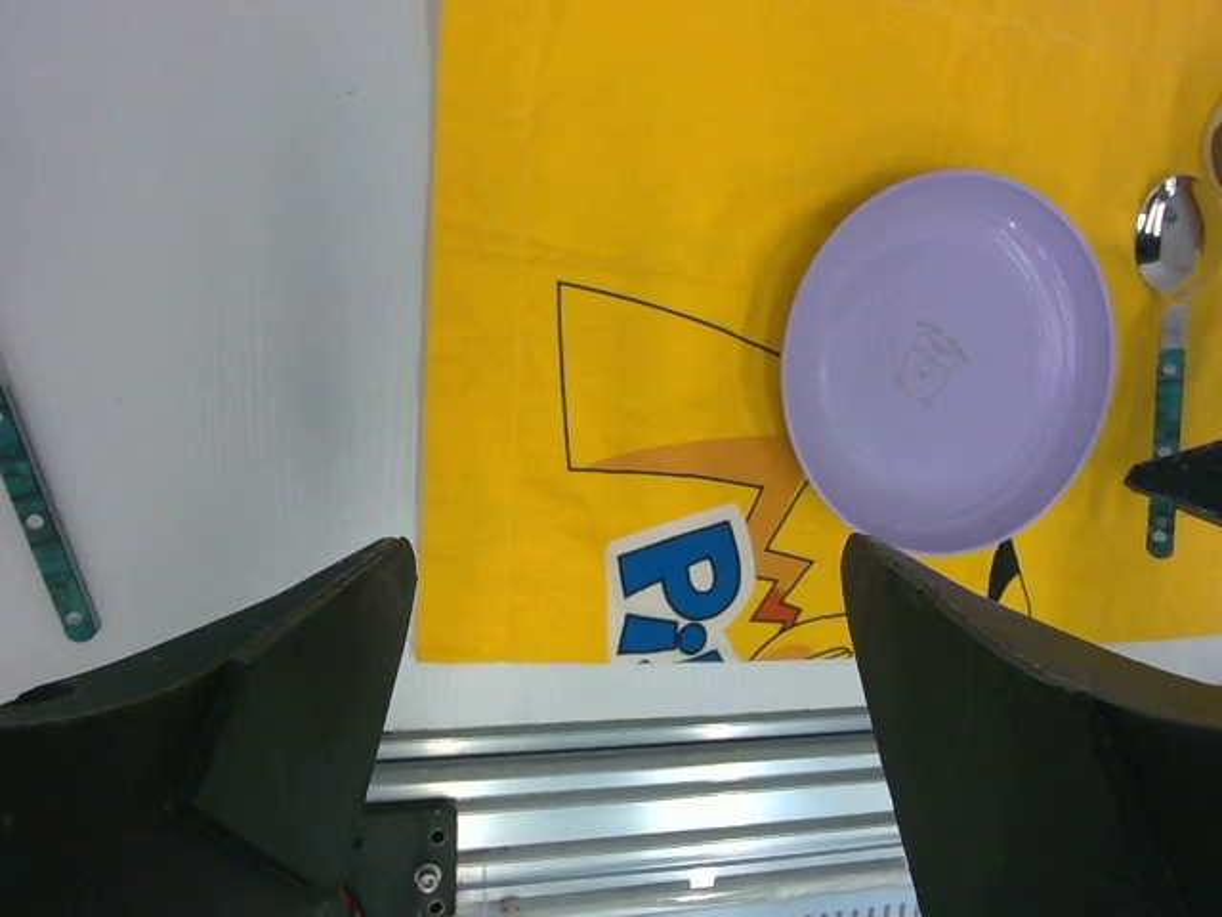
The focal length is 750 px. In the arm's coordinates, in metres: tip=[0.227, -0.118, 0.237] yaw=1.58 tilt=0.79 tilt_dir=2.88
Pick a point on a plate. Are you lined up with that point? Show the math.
Plate: at (948, 356)
Going straight down, the gripper lands at: (516, 449)
Gap right in the picture ~ 0.236 m
Gap up in the picture ~ 0.045 m
Picture right, in the arm's axes = (cos(yaw), sin(yaw)) = (cos(1.58), sin(1.58)) = (-0.009, 1.000)
Picture up, in the arm's axes = (-sin(yaw), cos(yaw)) = (-1.000, -0.009)
Move = gap right * picture right + gap up * picture up = 0.236 * (-0.009, 1.000) + 0.045 * (-1.000, -0.009) = (-0.047, 0.236) m
Target = tip + move = (0.227, -0.118) + (-0.047, 0.236) = (0.180, 0.118) m
Length of the move = sqrt((-0.047)**2 + 0.236**2) = 0.241 m
Lined up (within 0.02 m)? 0.241 >= 0.02, so no
